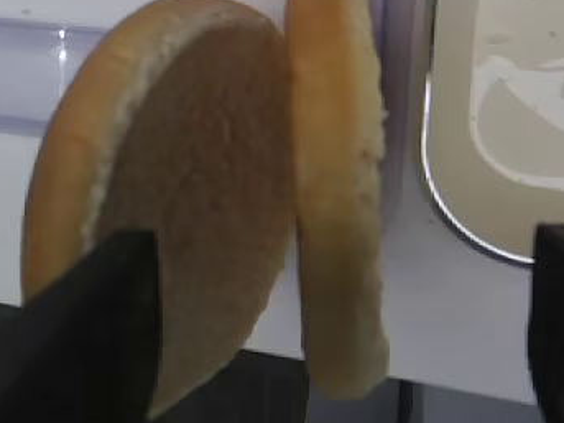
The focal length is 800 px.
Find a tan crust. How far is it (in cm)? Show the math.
Pixel: (339, 112)
Opposite edges: (296, 184), (378, 179)
Size in the image = sqrt((378 - 296)^2 + (184 - 179)^2) = 82 px
Actual size ≈ 1.4 cm
Distance from the camera = focal length * actual size / size in the image = 800 * 1.4 / 82 = 13.7 cm
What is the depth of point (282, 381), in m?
1.154
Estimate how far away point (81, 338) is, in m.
0.089
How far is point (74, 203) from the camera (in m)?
0.137
